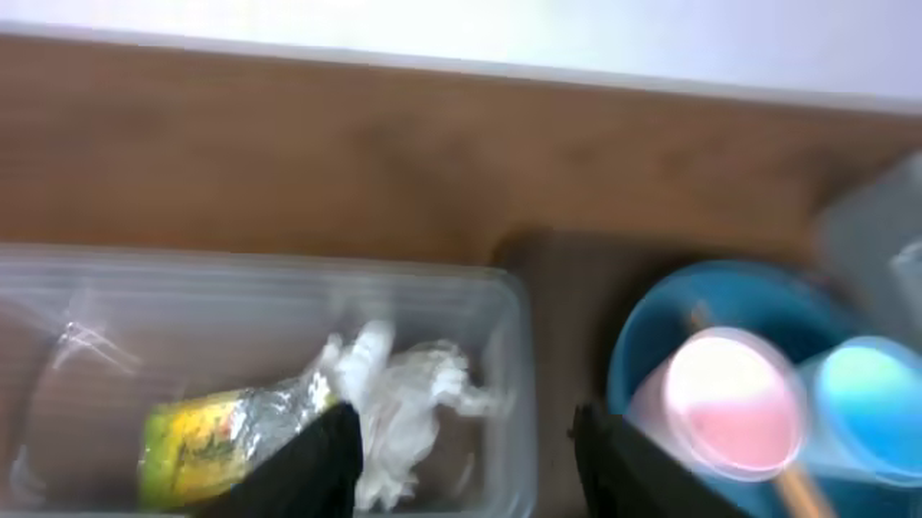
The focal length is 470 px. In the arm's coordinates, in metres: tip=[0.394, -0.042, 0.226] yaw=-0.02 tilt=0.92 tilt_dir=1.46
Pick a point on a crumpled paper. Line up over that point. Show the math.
Crumpled paper: at (411, 403)
Going straight down, the gripper lands at: (417, 469)
Offset right in the image: about -0.007 m
Offset up in the image: about 0.038 m
Image right, in the arm's axes = (cos(yaw), sin(yaw)) = (cos(-0.02), sin(-0.02)) = (1.000, -0.020)
Image up, in the arm's axes = (-sin(yaw), cos(yaw)) = (0.020, 1.000)
Move = offset right * image right + offset up * image up = -0.007 * (1.000, -0.020) + 0.038 * (0.020, 1.000) = (-0.006, 0.038) m
Goal = tip + move = (0.394, -0.042) + (-0.006, 0.038) = (0.388, -0.004) m
Distance to move = sqrt((-0.006)^2 + 0.038^2) = 0.038 m
Already lined up (within 0.02 m)? 0.038 >= 0.02, so no
